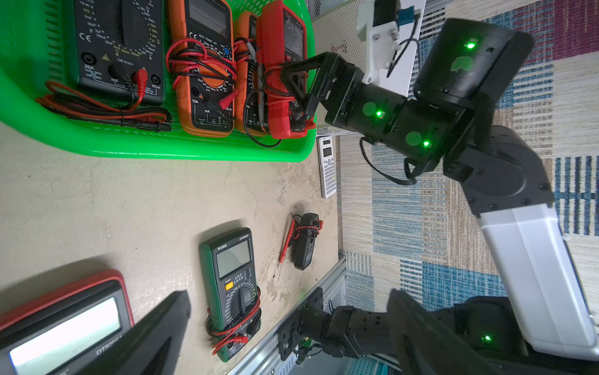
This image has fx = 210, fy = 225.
Which of the dark green multimeter at (x=225, y=253) or the big red multimeter at (x=63, y=328) sits with a smaller gap to the image's lower border?
the big red multimeter
A scan reads the image's pixels row by row starting from the bottom. Which does it reach first, the dark green multimeter at (x=225, y=253) or the big red multimeter at (x=63, y=328)?
the big red multimeter
Of the dark green multimeter at (x=225, y=253) and the big red multimeter at (x=63, y=328), how many sit further left in the photo than the big red multimeter at (x=63, y=328): one or none?
none
Dragging both straight at the camera, does the big red multimeter at (x=63, y=328) reach it after the dark green multimeter at (x=225, y=253)?
no
With +z pointing forward from the camera, does the dark green multimeter at (x=225, y=253) have the greater z coordinate compared with the big red multimeter at (x=63, y=328)?
yes
